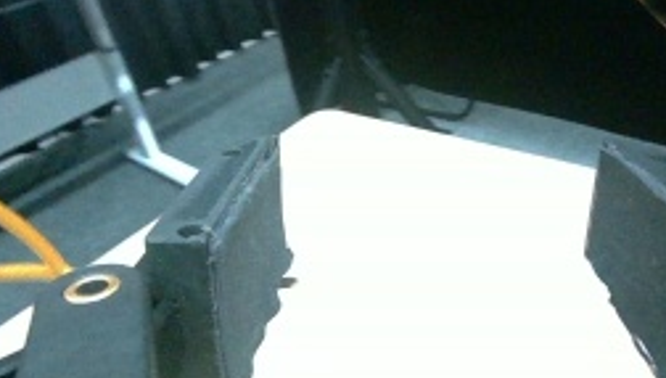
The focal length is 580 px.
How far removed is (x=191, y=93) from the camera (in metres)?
2.29

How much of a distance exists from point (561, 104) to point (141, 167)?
4.186 ft

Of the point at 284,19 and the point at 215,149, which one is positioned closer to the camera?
the point at 284,19

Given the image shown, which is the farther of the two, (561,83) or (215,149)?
(215,149)

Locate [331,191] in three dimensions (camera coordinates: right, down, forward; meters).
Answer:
(0.000, 0.002, 0.512)

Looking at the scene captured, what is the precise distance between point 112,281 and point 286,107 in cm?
199.8

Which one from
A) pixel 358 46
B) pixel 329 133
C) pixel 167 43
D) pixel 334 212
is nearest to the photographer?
pixel 334 212

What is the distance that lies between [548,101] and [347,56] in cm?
54.5

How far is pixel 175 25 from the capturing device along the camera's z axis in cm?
231.5

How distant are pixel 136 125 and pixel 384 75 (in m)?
0.78

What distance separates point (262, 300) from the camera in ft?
0.32

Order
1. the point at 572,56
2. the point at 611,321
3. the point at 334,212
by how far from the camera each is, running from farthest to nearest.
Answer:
the point at 572,56, the point at 334,212, the point at 611,321

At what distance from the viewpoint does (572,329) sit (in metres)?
0.34

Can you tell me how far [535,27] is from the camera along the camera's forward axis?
1353 mm

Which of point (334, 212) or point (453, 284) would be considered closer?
point (453, 284)

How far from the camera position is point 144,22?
2.22 m

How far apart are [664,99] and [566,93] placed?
0.761 ft

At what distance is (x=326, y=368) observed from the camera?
35.6 cm

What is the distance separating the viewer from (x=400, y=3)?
1.55 m

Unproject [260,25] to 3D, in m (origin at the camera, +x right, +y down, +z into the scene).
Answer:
(-0.324, -0.743, 2.605)

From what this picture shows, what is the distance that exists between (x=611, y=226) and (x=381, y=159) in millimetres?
447

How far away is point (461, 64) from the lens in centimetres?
155.0

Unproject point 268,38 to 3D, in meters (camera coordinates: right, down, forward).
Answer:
(-0.294, -0.698, 2.663)
